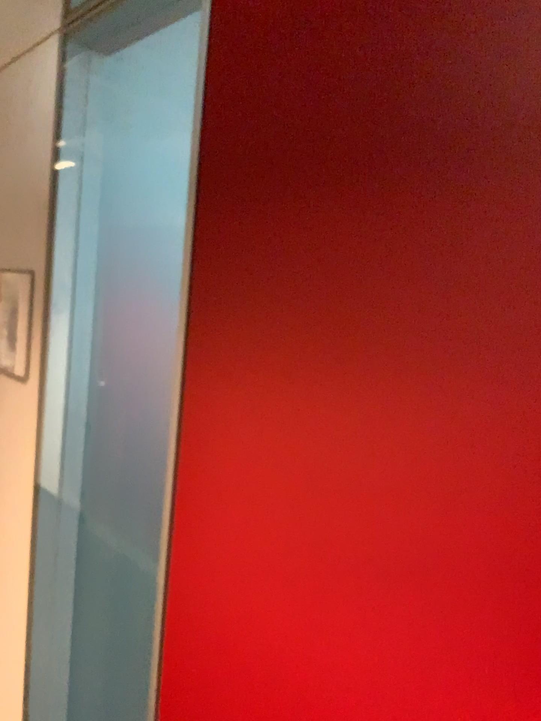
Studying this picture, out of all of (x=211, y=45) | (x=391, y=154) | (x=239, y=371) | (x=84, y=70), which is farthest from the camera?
(x=84, y=70)

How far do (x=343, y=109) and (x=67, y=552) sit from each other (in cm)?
99

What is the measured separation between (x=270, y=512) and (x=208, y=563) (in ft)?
0.47

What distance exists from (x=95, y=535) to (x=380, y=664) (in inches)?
32.0

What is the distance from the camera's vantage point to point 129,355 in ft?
3.78

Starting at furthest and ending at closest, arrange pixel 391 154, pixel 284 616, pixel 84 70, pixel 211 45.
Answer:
pixel 84 70 > pixel 211 45 > pixel 284 616 > pixel 391 154

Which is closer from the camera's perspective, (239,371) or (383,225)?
(383,225)

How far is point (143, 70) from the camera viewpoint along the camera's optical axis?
1.11 metres

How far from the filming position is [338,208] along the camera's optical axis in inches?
24.2

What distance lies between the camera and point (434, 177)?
53 centimetres

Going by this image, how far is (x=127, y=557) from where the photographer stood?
45.1 inches

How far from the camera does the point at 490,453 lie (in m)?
0.49

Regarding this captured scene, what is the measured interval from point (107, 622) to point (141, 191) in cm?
83

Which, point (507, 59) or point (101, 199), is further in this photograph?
point (101, 199)

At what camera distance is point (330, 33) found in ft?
2.04

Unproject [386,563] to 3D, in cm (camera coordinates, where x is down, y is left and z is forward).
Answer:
(20, -11, 56)

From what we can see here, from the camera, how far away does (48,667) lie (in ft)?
3.95

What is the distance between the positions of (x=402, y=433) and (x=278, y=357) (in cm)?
18

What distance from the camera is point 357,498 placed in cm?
59

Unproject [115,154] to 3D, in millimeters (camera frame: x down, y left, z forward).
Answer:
(-378, 294, 1166)

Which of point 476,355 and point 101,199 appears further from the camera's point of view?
point 101,199

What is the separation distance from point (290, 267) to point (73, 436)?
0.72m

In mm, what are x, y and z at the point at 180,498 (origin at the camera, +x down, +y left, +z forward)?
(193, 118, 806)
